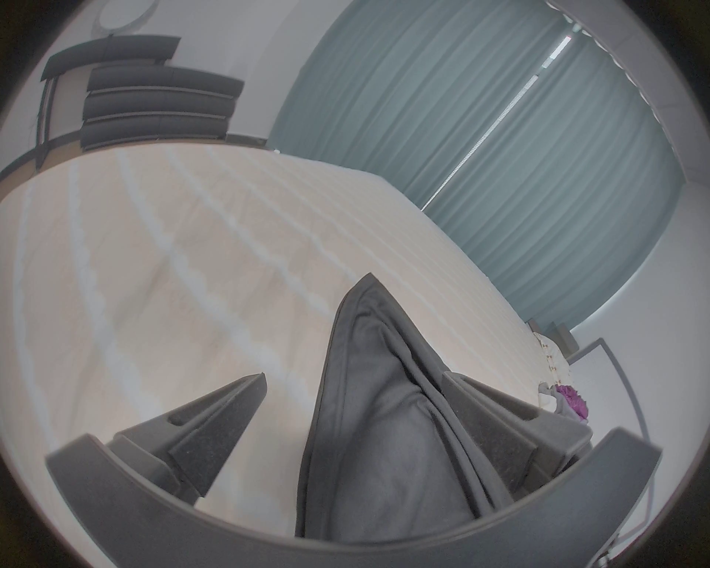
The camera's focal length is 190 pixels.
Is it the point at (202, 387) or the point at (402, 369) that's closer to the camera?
the point at (202, 387)
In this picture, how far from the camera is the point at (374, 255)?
~315 millimetres
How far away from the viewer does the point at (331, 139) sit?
~1360 millimetres
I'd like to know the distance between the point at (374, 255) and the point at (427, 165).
~1257 millimetres
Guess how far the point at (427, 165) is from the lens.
~1169 millimetres
